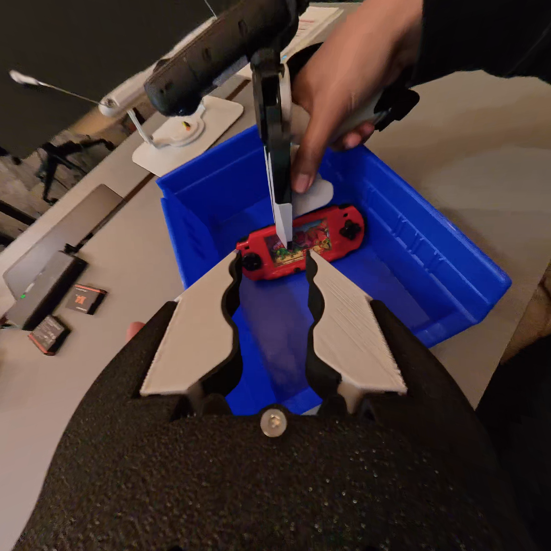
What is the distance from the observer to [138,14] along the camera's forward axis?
298 millimetres

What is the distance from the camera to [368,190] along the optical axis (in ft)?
0.793

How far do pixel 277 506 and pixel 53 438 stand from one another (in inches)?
15.97

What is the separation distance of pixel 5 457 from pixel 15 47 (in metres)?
0.493

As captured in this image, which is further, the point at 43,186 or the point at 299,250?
the point at 43,186

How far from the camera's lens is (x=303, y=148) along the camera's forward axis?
0.616 feet

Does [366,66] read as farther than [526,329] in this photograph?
No

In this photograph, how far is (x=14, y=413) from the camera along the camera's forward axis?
12.43 inches

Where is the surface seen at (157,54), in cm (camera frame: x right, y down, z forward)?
(-16.3, -30.6, 32.0)

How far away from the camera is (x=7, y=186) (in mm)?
2111

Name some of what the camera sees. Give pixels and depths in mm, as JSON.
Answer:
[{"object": "grey table", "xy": [125, 322], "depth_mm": 334}, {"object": "blue bin", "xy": [417, 238], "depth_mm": 207}, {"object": "red handheld game console", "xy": [301, 241], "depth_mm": 259}]

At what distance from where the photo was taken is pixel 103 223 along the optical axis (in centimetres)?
44.8

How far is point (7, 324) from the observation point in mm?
378

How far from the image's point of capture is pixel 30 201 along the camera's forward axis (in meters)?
1.906

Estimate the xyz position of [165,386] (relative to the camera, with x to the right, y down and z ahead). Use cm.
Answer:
(-3.0, 3.0, 6.3)

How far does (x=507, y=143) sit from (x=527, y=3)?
0.238m

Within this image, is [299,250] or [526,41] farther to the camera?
[299,250]

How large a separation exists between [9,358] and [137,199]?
0.322 metres
